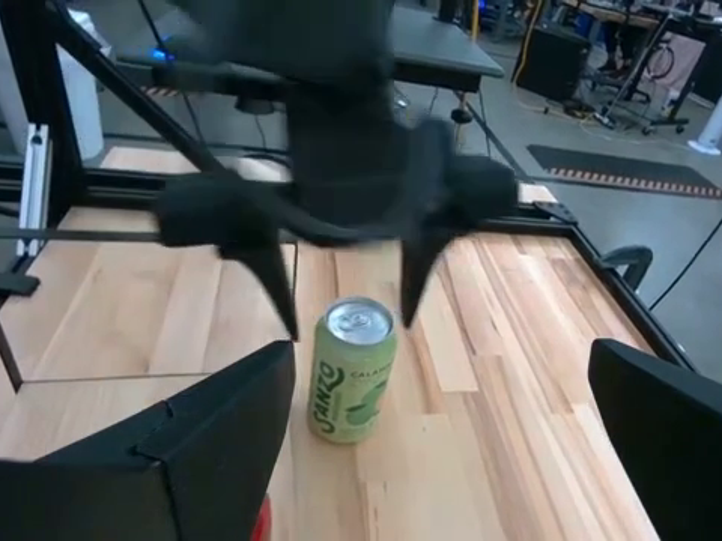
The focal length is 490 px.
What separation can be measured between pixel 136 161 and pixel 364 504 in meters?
0.614

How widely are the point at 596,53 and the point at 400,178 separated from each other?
5.571 m

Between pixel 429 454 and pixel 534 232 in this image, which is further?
pixel 534 232

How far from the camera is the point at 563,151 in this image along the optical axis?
3523 mm

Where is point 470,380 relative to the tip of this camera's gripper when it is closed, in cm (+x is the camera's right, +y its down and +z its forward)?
(9.5, 9.7, 39.4)

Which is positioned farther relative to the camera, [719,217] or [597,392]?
[719,217]

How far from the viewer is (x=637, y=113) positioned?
4.357m

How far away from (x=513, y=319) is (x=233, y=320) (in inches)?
13.01

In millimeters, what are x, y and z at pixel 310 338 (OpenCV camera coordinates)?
(-52, 73, 521)

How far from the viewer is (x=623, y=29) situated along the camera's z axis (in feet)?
14.404

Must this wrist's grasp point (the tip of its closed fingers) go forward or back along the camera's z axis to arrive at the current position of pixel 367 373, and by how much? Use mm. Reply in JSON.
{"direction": "forward", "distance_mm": 264}

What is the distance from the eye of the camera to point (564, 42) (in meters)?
4.356

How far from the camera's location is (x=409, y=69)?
1044 millimetres

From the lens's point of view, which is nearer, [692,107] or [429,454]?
[429,454]

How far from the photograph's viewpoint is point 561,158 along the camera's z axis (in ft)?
11.176

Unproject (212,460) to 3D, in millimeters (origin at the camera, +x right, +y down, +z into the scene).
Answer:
(-21, 28, 72)

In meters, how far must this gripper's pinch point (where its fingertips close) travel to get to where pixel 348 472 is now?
0.334

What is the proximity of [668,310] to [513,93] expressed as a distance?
10.073 feet

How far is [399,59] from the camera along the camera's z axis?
3.385 feet

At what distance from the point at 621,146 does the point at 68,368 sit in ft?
14.087

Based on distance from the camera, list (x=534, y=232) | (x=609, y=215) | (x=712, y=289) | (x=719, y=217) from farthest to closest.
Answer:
(x=719, y=217)
(x=609, y=215)
(x=712, y=289)
(x=534, y=232)

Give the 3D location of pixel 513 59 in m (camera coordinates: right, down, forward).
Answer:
(1.599, -2.206, 4.950)

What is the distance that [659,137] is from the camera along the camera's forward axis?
4169 mm

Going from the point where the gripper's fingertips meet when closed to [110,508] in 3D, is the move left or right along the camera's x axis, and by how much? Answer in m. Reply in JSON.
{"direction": "left", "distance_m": 0.046}

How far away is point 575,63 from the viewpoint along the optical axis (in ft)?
14.338

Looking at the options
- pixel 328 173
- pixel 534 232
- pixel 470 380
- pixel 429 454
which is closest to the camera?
pixel 328 173

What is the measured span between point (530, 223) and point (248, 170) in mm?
456
